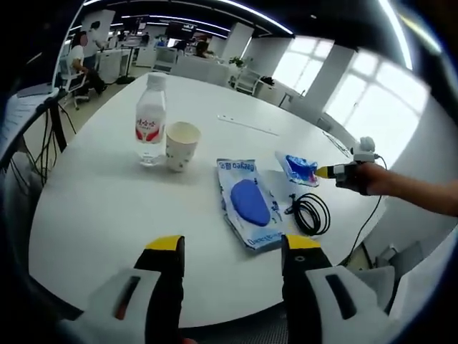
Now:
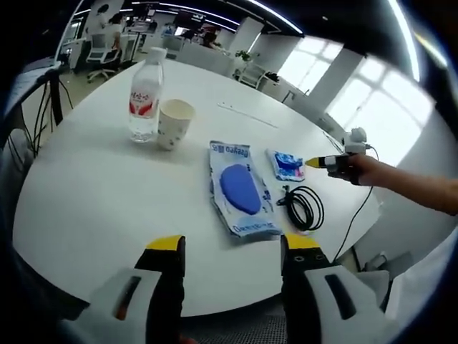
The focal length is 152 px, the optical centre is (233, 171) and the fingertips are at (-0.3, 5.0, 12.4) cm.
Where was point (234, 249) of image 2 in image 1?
[248, 261]
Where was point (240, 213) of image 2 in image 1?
[252, 227]
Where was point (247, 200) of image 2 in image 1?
[258, 213]
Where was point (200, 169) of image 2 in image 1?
[211, 188]
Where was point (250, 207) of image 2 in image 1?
[260, 219]
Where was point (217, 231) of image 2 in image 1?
[233, 246]
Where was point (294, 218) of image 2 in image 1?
[302, 224]
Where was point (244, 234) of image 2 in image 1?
[258, 246]
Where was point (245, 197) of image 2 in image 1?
[255, 210]
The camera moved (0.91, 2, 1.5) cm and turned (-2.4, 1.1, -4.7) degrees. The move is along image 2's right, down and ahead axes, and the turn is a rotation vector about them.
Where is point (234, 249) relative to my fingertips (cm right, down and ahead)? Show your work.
Same point in image 1: (248, 261)
Lens distortion: too large to triangulate
Depth ≈ 20.5 cm
Right of the camera ≈ 0.1 cm
Down from the camera ≈ 11.8 cm
Offset = (right, down, depth) - fingertips = (0.1, 11.8, 20.5) - (-0.3, 5.0, 12.4) = (0.4, 6.8, 8.1) cm
Between the fingers? no
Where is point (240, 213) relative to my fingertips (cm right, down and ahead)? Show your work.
Same point in image 1: (252, 227)
Lens distortion: small
Corrected for the turn = (252, 227) rotated by (2.4, -1.1, 4.7) degrees = (244, 221)
Parallax in y = 221 - 213 = 8 px, too small to triangulate
Depth ≈ 24.4 cm
Right of the camera ≈ 1.0 cm
Down from the camera ≈ 7.1 cm
Offset = (right, down, depth) - fingertips = (1.0, 7.1, 24.4) - (-0.3, 5.0, 12.4) = (1.3, 2.1, 12.0) cm
Between the fingers? no
